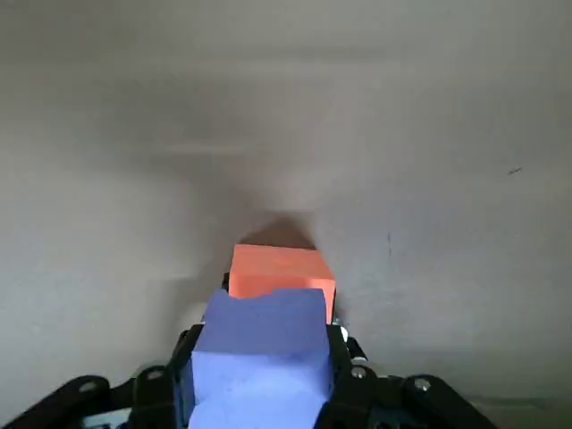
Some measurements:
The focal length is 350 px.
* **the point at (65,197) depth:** 0.243 m
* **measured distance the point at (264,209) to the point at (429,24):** 0.170 m
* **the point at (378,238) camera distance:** 0.260 m
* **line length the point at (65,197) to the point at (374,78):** 0.232 m
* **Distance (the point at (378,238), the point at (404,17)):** 0.154 m
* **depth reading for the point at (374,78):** 0.238 m
